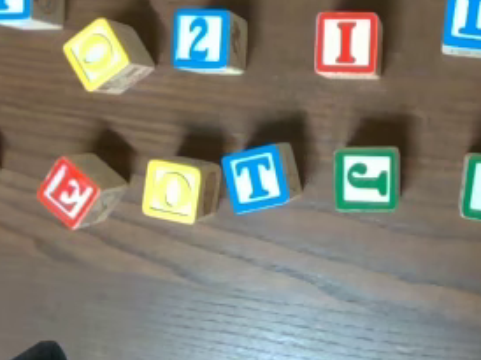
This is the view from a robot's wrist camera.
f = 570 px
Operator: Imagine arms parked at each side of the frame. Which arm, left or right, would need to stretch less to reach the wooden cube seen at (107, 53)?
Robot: left
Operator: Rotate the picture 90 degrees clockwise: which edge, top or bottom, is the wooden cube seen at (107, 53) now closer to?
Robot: top
